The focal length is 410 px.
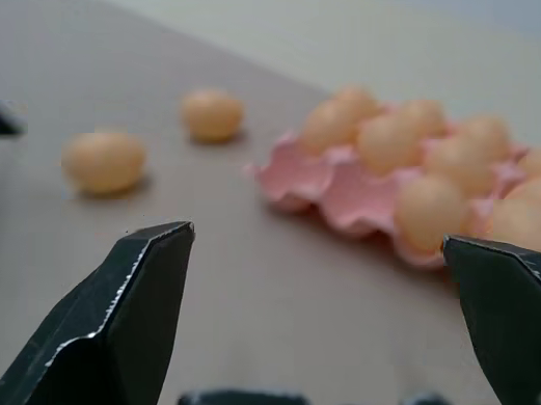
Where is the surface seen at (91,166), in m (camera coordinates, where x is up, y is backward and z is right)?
(0.022, -0.253, -0.108)

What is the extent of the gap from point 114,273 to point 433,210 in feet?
0.58

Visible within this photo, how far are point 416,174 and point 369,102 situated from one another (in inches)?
3.38

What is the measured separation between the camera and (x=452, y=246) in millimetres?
94

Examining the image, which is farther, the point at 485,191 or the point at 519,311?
the point at 485,191

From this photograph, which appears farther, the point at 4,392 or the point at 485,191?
the point at 485,191

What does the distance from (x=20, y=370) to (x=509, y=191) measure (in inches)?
10.18

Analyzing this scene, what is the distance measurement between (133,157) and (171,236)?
0.20 metres

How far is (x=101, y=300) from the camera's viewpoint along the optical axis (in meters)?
0.06

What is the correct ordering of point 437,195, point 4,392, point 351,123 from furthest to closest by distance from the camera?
point 351,123 → point 437,195 → point 4,392

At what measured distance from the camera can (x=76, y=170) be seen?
0.26 m

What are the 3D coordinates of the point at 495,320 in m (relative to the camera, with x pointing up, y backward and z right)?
(-0.023, -0.077, 0.044)

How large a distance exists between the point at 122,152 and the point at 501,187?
0.23 m

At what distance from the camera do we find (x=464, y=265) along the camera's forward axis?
3.52 inches

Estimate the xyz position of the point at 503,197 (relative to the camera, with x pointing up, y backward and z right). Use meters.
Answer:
(0.003, -0.238, 0.139)

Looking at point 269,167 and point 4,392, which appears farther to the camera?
point 269,167

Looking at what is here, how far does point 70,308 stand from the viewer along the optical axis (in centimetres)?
6.1

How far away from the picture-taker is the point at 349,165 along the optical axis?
10.14 inches

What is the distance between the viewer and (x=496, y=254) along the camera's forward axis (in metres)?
0.08

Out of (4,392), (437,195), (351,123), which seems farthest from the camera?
(351,123)

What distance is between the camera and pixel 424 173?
0.812ft

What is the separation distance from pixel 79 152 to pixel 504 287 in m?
0.24

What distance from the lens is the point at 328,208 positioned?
23.5 centimetres
